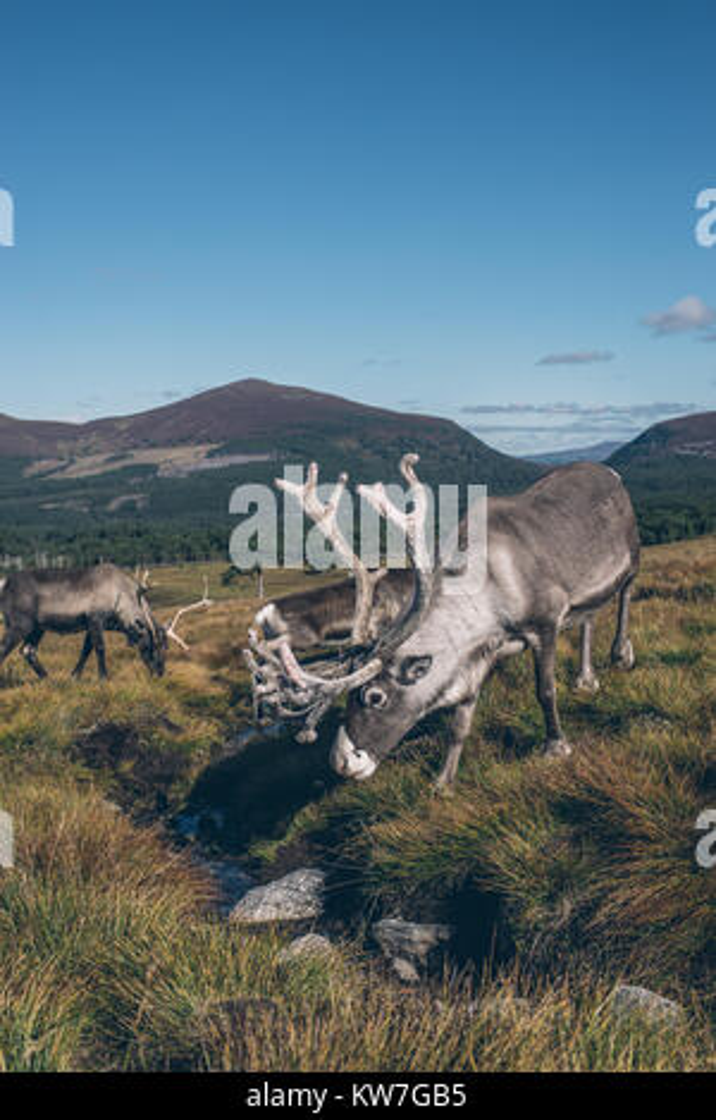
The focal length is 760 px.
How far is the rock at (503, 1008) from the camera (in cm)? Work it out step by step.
Edge pixels: (468, 1005), (531, 1007)
Actual size ≈ 34.6 cm
Size in the image = √((531 - 468)² + (1007 - 1005)²) = 63 px
Depth = focal length · actual size / size in the image = 760 · 34.6 / 63 = 417.4 cm
